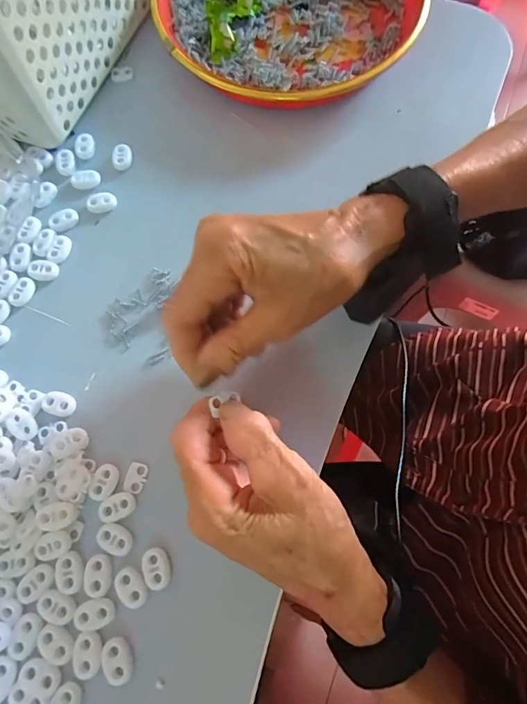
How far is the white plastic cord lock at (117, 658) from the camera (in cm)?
22.7
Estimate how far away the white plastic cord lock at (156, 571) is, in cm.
24.0
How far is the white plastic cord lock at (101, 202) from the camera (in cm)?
32.2
